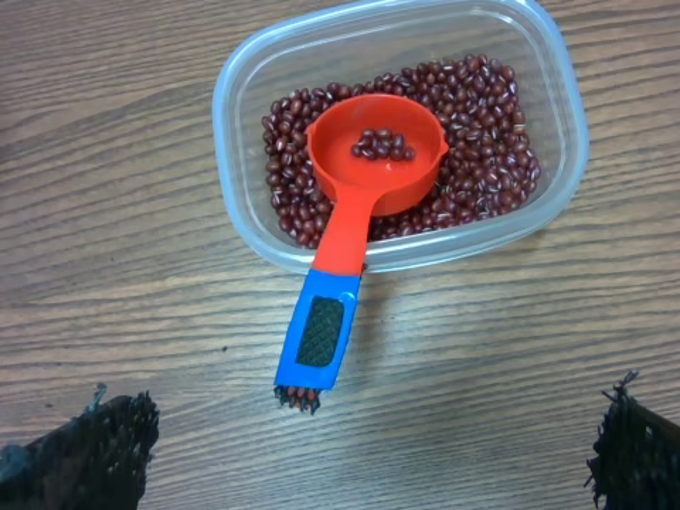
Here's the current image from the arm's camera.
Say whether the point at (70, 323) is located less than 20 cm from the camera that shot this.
No

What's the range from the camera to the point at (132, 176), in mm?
Approx. 293 mm

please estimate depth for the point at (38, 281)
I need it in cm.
Approx. 29.3 cm

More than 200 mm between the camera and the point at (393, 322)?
Yes

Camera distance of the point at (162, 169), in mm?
Approx. 290 mm

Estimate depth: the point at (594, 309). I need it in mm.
Approx. 240 mm

